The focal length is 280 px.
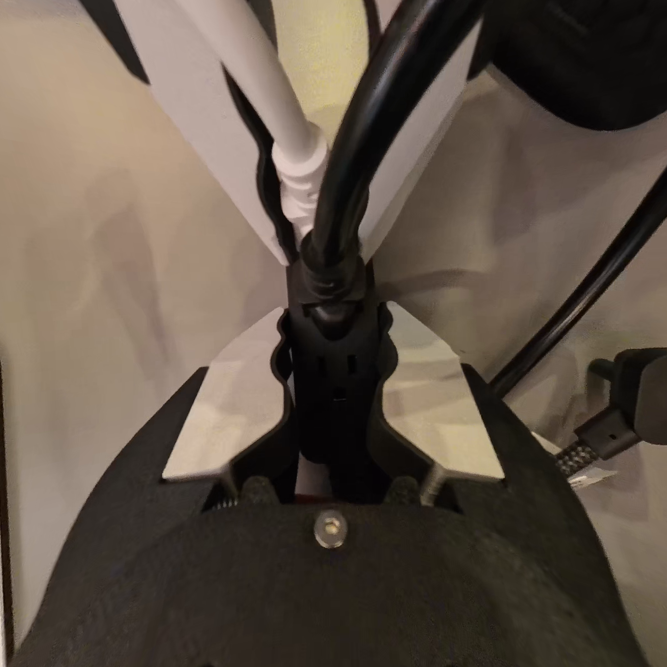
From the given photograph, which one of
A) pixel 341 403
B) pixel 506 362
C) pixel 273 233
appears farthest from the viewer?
pixel 506 362

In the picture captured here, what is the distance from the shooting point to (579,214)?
14.3 centimetres

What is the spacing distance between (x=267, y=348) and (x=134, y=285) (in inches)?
4.09

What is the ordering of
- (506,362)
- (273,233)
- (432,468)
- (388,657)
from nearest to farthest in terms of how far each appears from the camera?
(388,657) < (432,468) < (273,233) < (506,362)

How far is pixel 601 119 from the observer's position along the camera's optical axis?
0.140 m

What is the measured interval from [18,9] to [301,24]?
168mm

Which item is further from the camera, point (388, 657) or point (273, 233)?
point (273, 233)

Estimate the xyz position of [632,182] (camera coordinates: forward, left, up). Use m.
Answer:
(0.143, -0.153, 0.077)

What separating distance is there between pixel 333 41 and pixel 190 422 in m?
0.208

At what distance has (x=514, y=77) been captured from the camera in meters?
0.147

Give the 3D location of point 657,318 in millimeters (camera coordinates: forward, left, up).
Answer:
(138, -160, 7)

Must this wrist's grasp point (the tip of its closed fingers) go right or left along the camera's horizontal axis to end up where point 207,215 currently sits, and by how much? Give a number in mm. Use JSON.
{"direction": "left", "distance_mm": 69}

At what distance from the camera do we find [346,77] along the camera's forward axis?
6.08 inches

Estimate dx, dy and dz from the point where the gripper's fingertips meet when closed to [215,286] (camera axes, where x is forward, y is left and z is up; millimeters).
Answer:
(7, 63, 14)

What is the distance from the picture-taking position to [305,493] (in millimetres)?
139

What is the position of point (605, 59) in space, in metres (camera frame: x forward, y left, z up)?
(0.131, -0.127, 0.128)

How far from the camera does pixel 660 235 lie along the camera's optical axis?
0.461ft

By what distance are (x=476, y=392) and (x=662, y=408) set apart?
0.079 m

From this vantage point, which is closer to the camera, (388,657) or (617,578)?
(388,657)

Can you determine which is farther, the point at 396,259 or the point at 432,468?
the point at 396,259

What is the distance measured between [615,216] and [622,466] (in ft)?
0.403

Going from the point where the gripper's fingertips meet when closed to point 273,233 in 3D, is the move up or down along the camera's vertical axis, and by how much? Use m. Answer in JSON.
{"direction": "up", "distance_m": 0.023}

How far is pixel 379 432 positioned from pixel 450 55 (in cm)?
7.1

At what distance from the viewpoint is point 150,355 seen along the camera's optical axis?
0.484ft

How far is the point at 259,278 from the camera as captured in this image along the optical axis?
0.487ft

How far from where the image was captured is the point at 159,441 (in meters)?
0.068

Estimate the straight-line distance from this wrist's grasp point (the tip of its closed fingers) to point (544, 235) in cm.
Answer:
11.5
